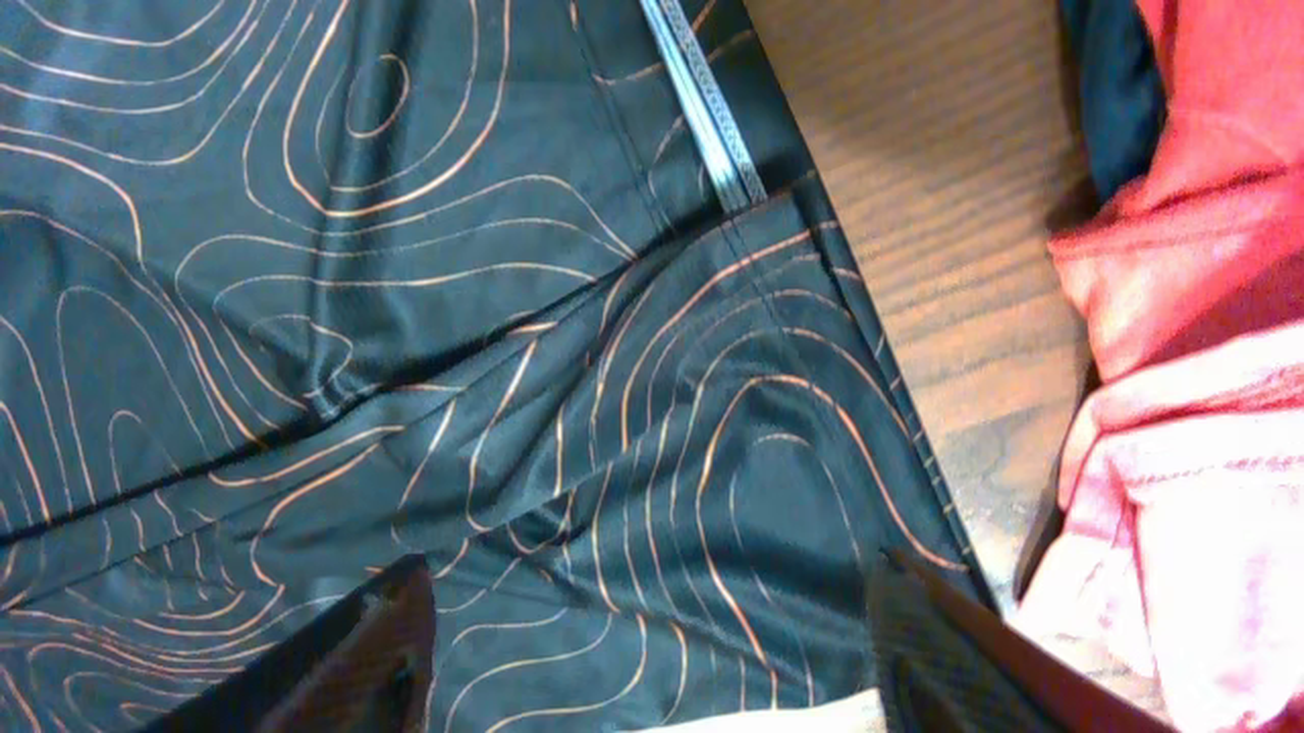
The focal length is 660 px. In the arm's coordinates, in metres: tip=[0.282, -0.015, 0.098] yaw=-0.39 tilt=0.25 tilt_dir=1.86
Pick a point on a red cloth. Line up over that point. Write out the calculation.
Red cloth: pixel (1170, 573)
Spot straight below the gripper: (706, 395)
Offset right in the image ≈ 0.122 m
Offset up in the image ≈ -0.036 m
Image right, in the arm's axes = (cos(yaw), sin(yaw)) = (cos(-0.39), sin(-0.39)) = (0.925, -0.380)
Image up, in the arm's axes = (-sin(yaw), cos(yaw)) = (0.380, 0.925)
Move = offset right * image right + offset up * image up = 0.122 * (0.925, -0.380) + (-0.036) * (0.380, 0.925) = (0.099, -0.080) m
Goal = tip + move = (0.282, -0.015) + (0.099, -0.080) = (0.381, -0.095) m
Distance to move = sqrt(0.099^2 + (-0.080)^2) = 0.127 m
Lined up before moving (within 0.02 m)? 0.127 >= 0.02, so no
